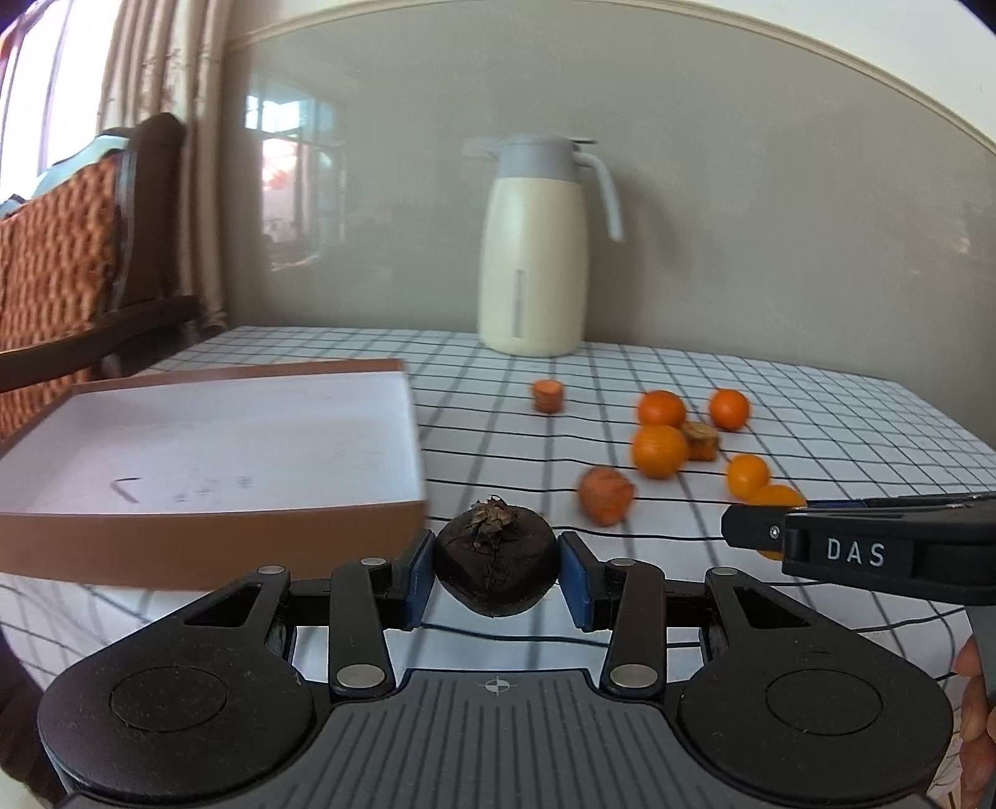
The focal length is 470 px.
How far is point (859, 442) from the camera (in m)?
0.366
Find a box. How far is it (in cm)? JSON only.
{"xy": [211, 523], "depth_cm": 16.9}
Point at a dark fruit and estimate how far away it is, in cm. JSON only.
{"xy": [495, 560], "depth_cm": 12.8}
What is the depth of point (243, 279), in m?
0.696
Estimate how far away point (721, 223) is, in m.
0.575
